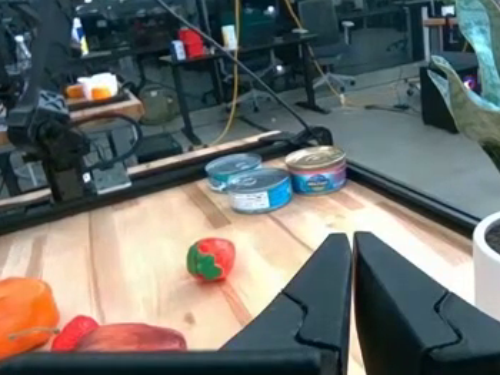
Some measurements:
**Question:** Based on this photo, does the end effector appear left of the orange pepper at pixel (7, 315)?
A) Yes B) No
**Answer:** B)

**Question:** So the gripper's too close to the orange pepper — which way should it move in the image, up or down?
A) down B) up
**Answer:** B)

